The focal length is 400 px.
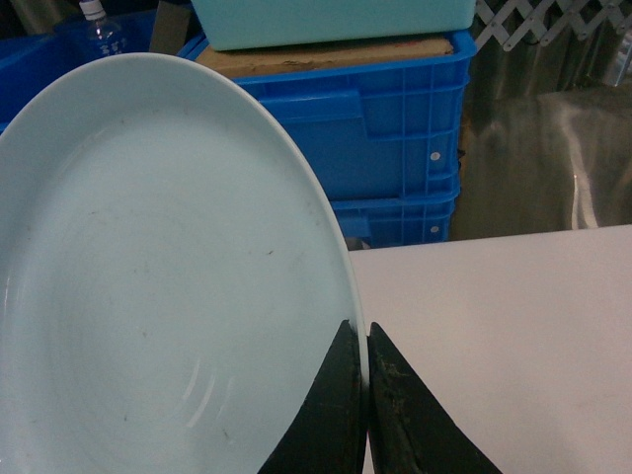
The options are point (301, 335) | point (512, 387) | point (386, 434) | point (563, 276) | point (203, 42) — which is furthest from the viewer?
point (203, 42)

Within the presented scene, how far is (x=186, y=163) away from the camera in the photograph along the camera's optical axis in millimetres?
129

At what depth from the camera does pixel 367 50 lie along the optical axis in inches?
16.80

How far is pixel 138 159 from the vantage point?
0.138 m

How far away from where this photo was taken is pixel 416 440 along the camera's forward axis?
2.54 inches

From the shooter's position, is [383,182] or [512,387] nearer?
[512,387]

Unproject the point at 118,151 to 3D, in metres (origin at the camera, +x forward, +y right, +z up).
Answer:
(0.141, -0.072, 0.034)

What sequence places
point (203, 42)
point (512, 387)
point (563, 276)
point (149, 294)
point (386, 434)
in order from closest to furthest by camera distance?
point (386, 434) → point (149, 294) → point (512, 387) → point (563, 276) → point (203, 42)

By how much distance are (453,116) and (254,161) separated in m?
0.341

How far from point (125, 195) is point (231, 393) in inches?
3.09

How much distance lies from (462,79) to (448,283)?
0.210m

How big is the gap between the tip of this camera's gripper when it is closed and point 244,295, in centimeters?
3.7

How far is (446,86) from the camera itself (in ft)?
1.242

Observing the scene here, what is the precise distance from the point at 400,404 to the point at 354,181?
40.8 cm

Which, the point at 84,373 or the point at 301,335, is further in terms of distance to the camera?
the point at 84,373

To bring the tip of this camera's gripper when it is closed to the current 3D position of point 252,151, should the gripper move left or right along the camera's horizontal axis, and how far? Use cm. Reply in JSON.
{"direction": "left", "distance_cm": 2.9}

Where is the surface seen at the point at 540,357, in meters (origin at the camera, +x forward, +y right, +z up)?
(0.364, 0.202, -0.102)

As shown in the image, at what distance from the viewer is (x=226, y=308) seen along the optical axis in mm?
121

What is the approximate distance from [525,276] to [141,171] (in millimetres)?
412

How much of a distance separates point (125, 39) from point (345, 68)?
0.487 meters

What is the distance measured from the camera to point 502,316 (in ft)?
1.315

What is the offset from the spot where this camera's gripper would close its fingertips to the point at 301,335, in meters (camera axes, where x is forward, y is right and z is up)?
(0.009, -0.014, -0.001)

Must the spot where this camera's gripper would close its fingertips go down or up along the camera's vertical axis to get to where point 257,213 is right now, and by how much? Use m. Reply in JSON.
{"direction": "up", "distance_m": 0.033}

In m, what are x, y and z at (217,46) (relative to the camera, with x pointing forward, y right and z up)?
(0.467, -0.123, 0.238)

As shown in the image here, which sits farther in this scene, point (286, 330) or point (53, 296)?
point (53, 296)

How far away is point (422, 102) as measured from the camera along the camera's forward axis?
15.39 inches

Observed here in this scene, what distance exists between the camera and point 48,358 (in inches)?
5.90
